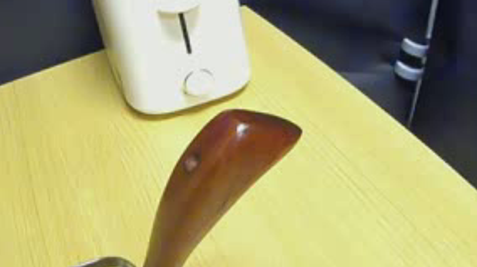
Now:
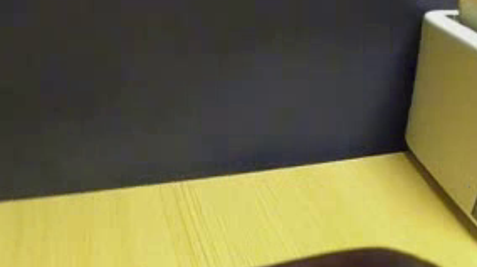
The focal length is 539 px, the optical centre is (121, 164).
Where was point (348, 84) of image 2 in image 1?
[16, 14]
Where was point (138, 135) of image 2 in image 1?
out of view
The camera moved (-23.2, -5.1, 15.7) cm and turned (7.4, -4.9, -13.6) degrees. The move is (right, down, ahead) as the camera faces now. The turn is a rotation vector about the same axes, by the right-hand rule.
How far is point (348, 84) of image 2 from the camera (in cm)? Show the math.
Same point in image 1: (16, 14)
Lens distortion: too large to triangulate
Depth ≈ 45.0 cm
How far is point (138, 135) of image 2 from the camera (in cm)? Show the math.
Same point in image 1: out of view, so can't triangulate
Depth ≈ 45.7 cm
